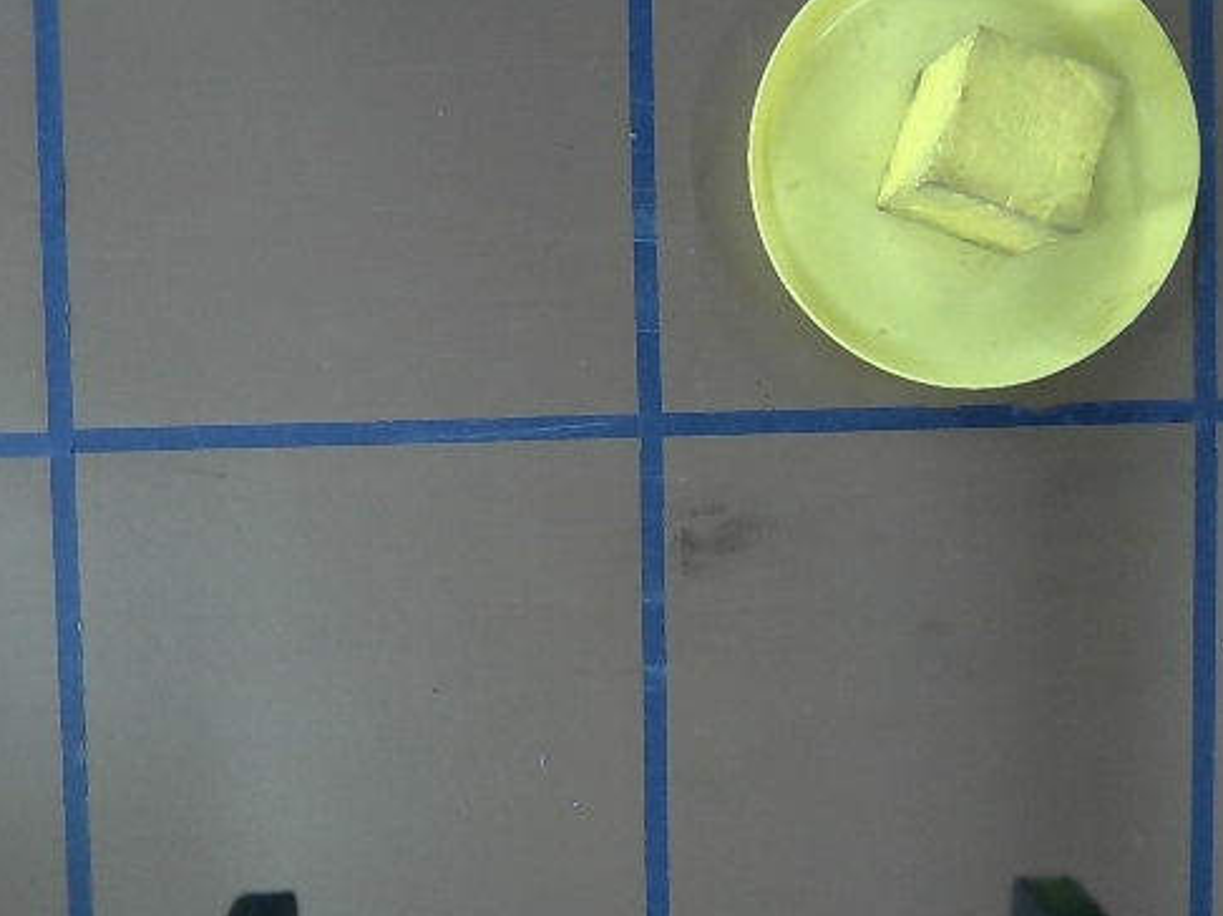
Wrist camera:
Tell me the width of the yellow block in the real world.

3.1 inches

